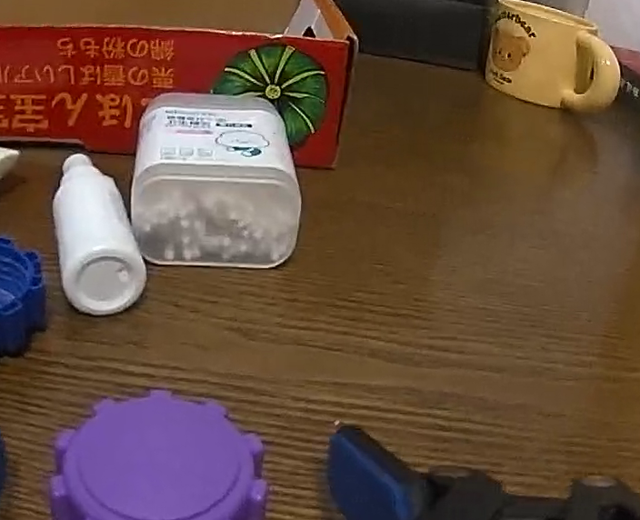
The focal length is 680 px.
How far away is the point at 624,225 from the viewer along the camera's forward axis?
0.368m

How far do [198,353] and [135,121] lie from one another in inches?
6.57

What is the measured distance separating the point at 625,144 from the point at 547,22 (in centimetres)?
11.9

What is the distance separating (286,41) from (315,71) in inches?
0.85

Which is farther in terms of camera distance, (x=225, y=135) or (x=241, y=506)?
(x=225, y=135)

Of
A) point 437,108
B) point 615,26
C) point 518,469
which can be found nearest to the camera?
point 518,469

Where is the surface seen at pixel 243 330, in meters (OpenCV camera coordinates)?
(-0.027, 0.025, 0.234)

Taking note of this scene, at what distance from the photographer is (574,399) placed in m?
0.227

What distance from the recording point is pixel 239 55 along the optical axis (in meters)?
0.324

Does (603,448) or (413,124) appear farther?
(413,124)

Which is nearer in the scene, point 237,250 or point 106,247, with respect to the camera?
point 106,247

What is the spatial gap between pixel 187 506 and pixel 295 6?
46.8 centimetres

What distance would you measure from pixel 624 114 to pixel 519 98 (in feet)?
0.415

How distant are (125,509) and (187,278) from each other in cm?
12.7

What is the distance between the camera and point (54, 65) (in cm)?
31.5

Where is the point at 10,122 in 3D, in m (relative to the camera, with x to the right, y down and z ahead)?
(-0.163, -0.076, 0.329)

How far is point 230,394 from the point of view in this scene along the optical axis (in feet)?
0.670

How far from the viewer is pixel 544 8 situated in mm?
600

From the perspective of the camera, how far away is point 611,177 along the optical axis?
43.2 cm

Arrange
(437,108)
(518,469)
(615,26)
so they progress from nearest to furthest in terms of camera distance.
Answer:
(518,469) → (437,108) → (615,26)

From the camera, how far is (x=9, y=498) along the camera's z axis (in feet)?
0.506

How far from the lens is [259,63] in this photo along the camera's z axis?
1.073 feet

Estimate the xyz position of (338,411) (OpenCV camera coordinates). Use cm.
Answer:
(0.7, 4.6, 20.6)
